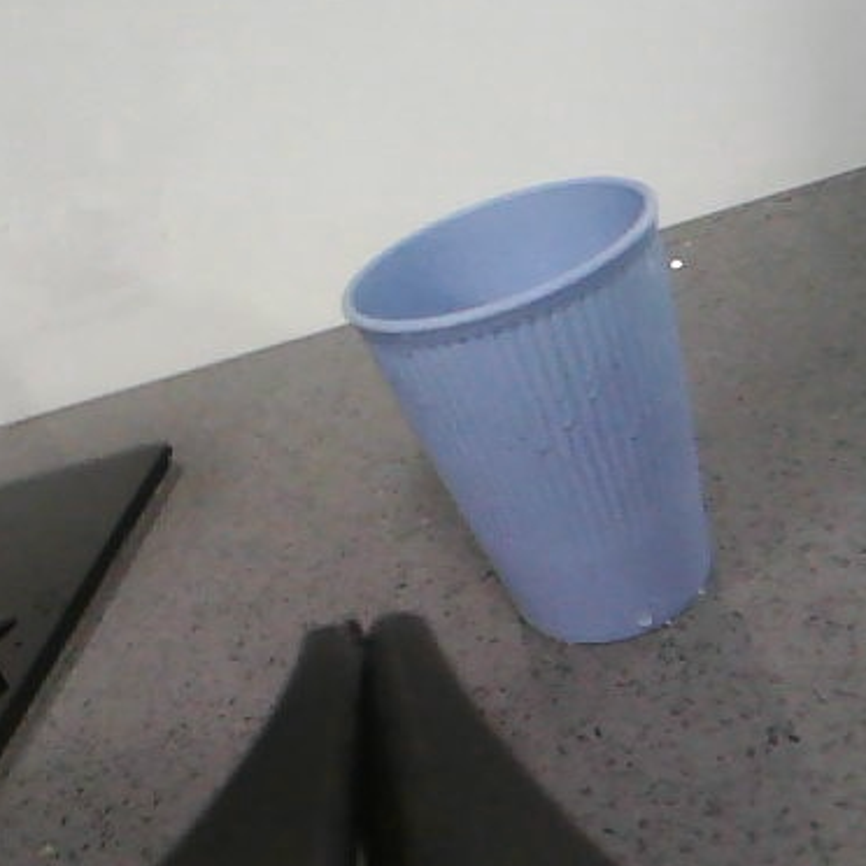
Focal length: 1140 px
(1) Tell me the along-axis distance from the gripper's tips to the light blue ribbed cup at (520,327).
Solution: around 141 mm
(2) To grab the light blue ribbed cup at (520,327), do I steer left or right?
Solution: right
